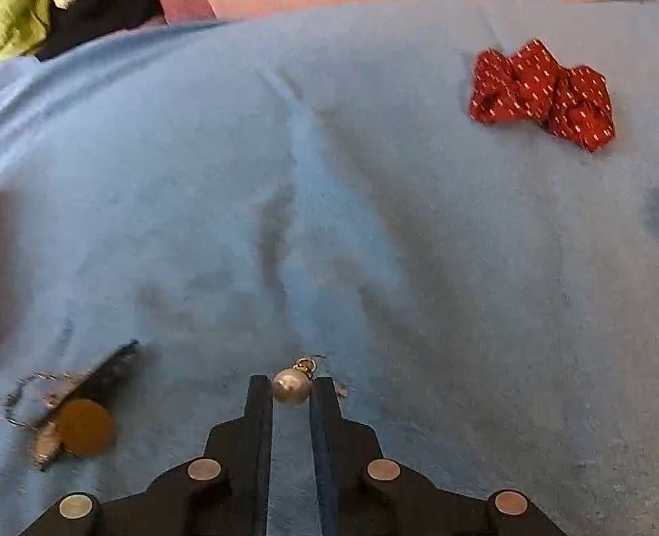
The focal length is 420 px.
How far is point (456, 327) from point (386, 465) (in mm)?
86

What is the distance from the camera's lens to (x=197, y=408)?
0.154 m

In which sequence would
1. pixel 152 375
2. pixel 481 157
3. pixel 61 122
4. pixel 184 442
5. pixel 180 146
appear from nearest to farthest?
1. pixel 184 442
2. pixel 152 375
3. pixel 481 157
4. pixel 180 146
5. pixel 61 122

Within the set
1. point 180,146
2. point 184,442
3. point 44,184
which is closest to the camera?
point 184,442

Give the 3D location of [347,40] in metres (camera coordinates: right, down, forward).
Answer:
(0.021, -0.203, 0.332)

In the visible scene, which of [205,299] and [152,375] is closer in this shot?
[152,375]

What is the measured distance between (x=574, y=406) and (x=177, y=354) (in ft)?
0.538

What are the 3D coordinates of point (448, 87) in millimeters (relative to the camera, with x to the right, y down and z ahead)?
(83, -122, 256)

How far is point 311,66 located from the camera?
30.9cm

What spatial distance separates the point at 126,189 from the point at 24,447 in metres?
0.180

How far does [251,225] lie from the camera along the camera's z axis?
0.211 m

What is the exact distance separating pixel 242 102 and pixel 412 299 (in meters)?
0.213

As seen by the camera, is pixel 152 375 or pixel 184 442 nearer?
pixel 184 442

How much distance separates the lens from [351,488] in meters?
0.076

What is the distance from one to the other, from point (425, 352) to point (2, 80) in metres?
0.759

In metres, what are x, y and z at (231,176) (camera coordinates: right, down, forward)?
(-0.058, -0.055, 0.240)

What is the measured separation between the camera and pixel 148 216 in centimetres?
23.4

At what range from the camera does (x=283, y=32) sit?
1.228ft

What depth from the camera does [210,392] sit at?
0.520 ft

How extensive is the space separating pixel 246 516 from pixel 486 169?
7.67 inches

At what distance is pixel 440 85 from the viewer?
0.259 m

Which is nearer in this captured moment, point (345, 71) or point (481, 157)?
point (481, 157)

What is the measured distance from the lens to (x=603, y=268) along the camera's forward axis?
157mm
